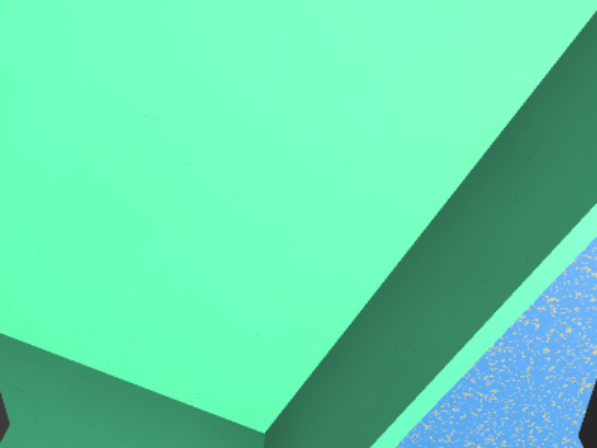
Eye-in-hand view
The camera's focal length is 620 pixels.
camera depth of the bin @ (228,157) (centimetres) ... 20.8
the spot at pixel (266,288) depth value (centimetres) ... 23.5
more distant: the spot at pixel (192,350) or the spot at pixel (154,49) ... spot at pixel (192,350)
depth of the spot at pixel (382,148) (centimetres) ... 20.8
